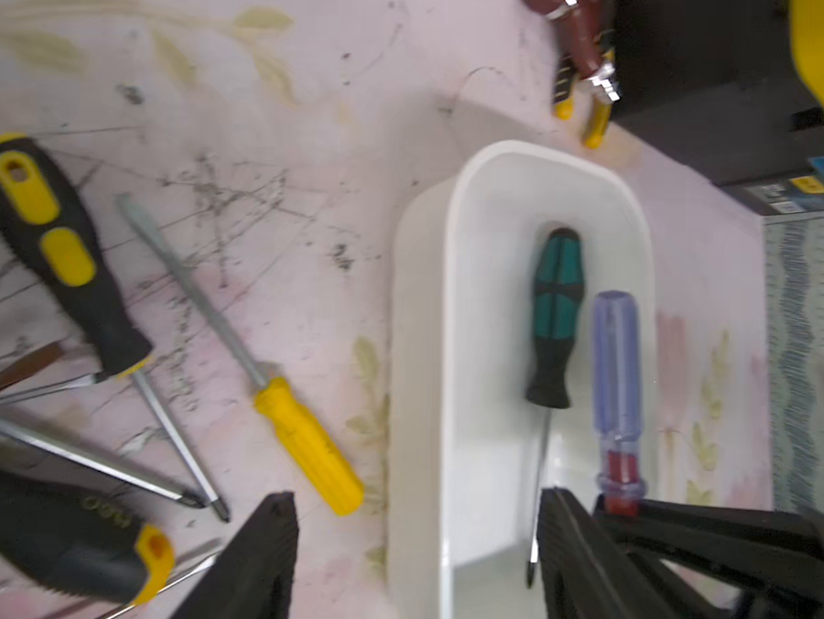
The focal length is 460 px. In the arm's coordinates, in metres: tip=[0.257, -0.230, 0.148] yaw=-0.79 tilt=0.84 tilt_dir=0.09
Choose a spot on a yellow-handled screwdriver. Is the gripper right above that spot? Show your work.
Yellow-handled screwdriver: pixel (306, 445)
Going straight down, the gripper lands at: (243, 418)
Error right in the picture ≈ 0.023 m
Error up in the picture ≈ -0.010 m
Picture right, in the arm's axes = (cos(yaw), sin(yaw)) = (cos(-0.79), sin(-0.79)) = (0.704, -0.710)
Picture up, in the arm's axes = (-sin(yaw), cos(yaw)) = (0.710, 0.704)
Move = error right · picture right + error up · picture up = 0.023 · (0.704, -0.710) + (-0.010) · (0.710, 0.704) = (0.009, -0.023) m
Goal = tip + move = (0.257, -0.230) + (0.009, -0.023) = (0.266, -0.253) m
Distance to move = √(0.009² + (-0.023)²) = 0.025 m
Lined up (within 0.02 m)? 0.025 ≥ 0.02, so no
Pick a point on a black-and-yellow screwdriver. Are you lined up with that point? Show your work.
Black-and-yellow screwdriver: pixel (58, 244)
Going straight down, the gripper lands at: (243, 418)
Error right in the picture ≈ -0.070 m
Error up in the picture ≈ 0.064 m
Picture right, in the arm's axes = (cos(yaw), sin(yaw)) = (cos(-0.79), sin(-0.79)) = (0.704, -0.710)
Picture up, in the arm's axes = (-sin(yaw), cos(yaw)) = (0.710, 0.704)
Move = error right · picture right + error up · picture up = -0.070 · (0.704, -0.710) + 0.064 · (0.710, 0.704) = (-0.004, 0.095) m
Goal = tip + move = (0.257, -0.230) + (-0.004, 0.095) = (0.253, -0.135) m
Distance to move = √((-0.004)² + 0.095²) = 0.095 m
Lined up (within 0.02 m)? 0.095 ≥ 0.02, so no
